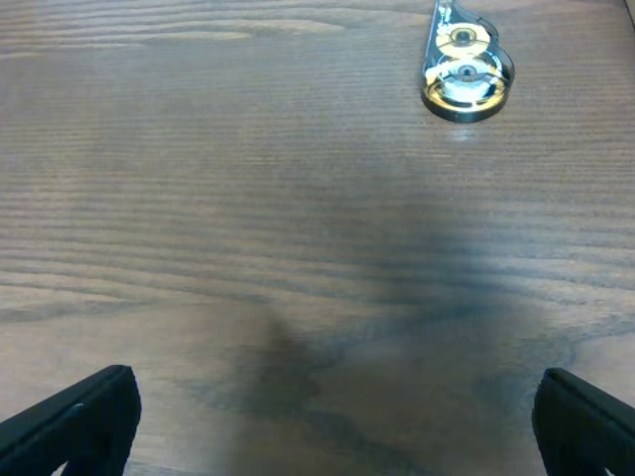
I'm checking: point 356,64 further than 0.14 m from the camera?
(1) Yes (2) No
(1) Yes
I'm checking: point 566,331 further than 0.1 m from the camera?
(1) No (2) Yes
(2) Yes
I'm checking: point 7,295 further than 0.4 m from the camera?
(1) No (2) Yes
(1) No
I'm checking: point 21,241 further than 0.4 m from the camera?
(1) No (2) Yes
(1) No
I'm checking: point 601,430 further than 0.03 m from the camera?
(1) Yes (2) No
(1) Yes
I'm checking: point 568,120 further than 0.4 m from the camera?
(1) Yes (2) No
(2) No
